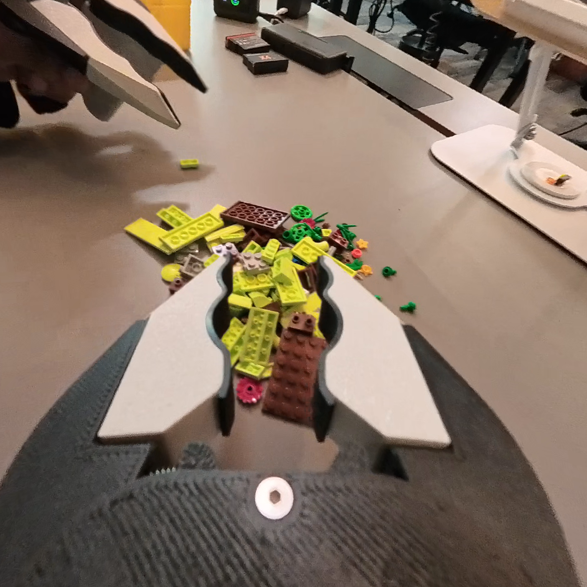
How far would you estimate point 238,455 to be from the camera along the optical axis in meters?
0.159

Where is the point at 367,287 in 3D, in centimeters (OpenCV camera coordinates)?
(5.5, -0.5, 23.8)

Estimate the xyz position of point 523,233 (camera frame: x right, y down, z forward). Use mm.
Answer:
(220, -60, 310)

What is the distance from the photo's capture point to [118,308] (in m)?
0.190

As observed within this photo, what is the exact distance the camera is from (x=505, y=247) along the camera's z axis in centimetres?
29.4

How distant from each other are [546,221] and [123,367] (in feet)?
1.289

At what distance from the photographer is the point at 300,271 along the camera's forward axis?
20.9cm

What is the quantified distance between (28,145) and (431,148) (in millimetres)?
416

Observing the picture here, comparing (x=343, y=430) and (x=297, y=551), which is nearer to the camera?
(x=297, y=551)

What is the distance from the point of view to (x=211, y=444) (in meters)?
0.159

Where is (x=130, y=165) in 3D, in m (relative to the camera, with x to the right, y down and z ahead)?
(-0.149, -0.117, 0.268)

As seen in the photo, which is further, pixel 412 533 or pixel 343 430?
pixel 343 430

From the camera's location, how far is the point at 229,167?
0.956ft

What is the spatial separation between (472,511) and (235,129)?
362 mm

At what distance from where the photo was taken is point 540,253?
0.975ft

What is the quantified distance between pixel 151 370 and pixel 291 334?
0.117 m

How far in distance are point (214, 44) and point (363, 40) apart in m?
0.292

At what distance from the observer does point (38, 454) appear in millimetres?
57

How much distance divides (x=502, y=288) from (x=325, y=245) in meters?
0.151

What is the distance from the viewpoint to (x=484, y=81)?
166.0 centimetres
